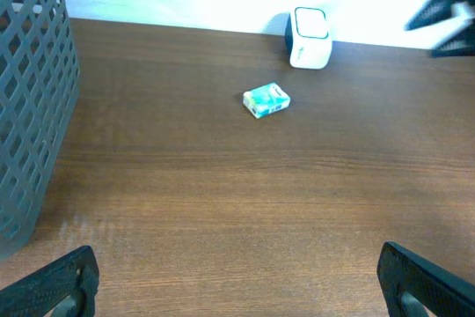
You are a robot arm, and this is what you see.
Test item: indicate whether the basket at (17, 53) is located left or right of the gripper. left
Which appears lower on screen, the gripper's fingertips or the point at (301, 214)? the gripper's fingertips
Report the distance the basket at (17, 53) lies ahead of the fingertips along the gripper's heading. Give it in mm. ~224mm
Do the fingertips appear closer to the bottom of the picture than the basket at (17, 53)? yes
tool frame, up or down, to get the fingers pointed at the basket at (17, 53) up
